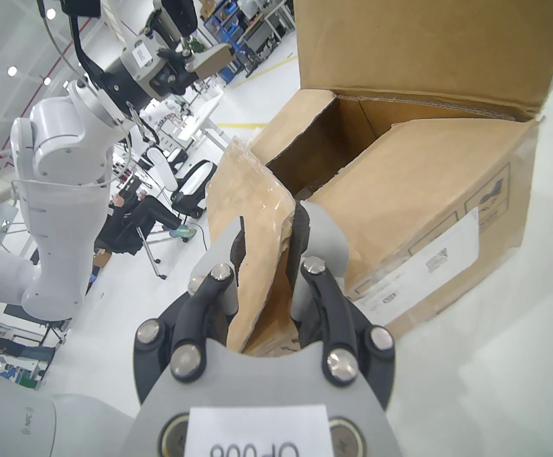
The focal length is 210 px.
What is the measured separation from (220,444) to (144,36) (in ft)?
1.158

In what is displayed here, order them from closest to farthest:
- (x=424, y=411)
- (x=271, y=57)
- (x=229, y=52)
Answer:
(x=424, y=411), (x=229, y=52), (x=271, y=57)

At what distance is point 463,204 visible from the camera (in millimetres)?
113

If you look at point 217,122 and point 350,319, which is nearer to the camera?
point 350,319

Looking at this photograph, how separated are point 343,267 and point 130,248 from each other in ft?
7.822

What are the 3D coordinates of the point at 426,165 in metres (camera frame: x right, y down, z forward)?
(0.106, -0.037, 0.134)

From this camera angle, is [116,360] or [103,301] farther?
[103,301]

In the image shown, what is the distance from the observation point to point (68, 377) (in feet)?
8.297

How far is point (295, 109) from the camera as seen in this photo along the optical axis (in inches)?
11.66

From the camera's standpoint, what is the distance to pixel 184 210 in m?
2.288

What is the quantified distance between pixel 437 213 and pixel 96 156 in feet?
1.204

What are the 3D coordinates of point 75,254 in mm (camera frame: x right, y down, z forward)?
(-322, 56, 333)

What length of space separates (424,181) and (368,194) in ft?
0.119

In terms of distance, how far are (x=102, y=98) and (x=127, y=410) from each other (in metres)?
2.263

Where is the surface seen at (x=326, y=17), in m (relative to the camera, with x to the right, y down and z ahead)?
(0.067, -0.233, 0.222)

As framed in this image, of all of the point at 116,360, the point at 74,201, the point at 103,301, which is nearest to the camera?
the point at 74,201

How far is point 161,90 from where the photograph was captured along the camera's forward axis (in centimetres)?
24.5

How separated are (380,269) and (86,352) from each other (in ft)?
12.758

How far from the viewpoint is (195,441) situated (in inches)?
1.65

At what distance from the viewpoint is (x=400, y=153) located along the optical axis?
156 millimetres

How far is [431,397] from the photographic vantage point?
169mm

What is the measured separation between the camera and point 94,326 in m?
2.885

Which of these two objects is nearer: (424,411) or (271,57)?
(424,411)
